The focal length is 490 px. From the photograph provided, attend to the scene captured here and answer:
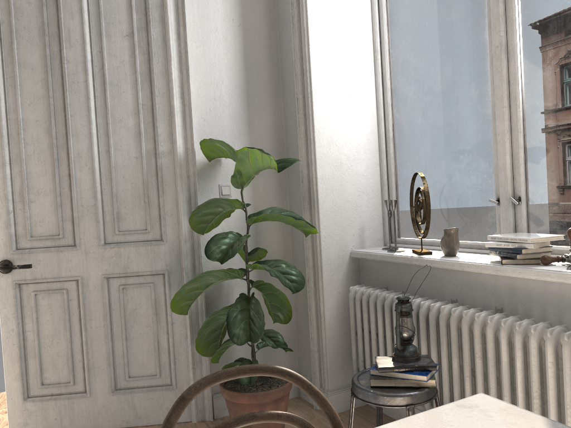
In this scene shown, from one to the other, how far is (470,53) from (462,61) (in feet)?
0.19

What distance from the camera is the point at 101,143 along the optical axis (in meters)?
2.84

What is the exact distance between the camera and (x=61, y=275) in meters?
2.82

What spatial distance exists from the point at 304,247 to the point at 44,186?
154 cm

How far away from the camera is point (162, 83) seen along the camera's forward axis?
284 cm

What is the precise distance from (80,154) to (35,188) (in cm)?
33

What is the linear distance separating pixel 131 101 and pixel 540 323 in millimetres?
2345

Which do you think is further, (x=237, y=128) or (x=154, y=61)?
(x=237, y=128)

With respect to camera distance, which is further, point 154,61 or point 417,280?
point 154,61

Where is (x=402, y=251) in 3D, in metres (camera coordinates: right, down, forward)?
(0.64, 0.18, 2.71)

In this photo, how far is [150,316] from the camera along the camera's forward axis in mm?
2888

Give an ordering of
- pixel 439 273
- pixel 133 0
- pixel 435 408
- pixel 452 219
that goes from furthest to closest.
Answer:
pixel 133 0 > pixel 452 219 > pixel 439 273 > pixel 435 408

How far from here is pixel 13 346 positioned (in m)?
2.81

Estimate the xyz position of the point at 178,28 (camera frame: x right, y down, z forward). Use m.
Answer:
(-0.61, -1.09, 2.84)

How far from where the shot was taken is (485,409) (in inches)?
42.1

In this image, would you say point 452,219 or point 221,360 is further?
point 221,360

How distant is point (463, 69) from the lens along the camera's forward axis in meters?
2.50

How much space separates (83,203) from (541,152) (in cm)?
237

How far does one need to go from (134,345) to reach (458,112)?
2220 mm

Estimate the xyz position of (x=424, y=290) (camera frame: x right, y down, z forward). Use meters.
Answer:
(0.71, 0.37, 2.52)

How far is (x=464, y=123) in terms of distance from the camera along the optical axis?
8.28 feet

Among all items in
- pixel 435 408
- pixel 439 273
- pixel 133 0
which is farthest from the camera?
pixel 133 0

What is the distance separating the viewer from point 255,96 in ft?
10.1
